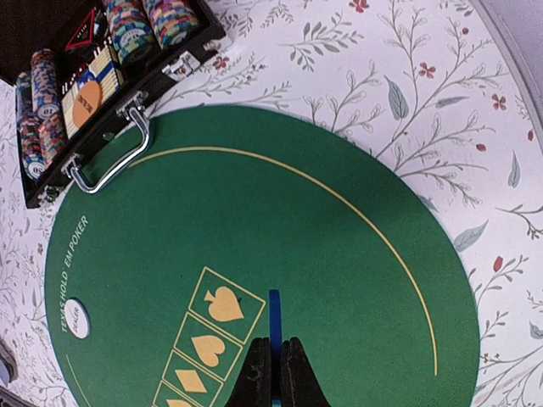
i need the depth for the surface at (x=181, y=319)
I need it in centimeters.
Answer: 22.4
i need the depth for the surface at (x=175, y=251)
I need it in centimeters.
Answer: 22.7
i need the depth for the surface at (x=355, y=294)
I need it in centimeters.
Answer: 18.8
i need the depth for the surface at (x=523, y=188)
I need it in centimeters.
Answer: 15.7
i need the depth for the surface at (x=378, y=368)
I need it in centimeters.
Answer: 18.0
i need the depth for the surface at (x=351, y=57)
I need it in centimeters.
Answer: 19.5
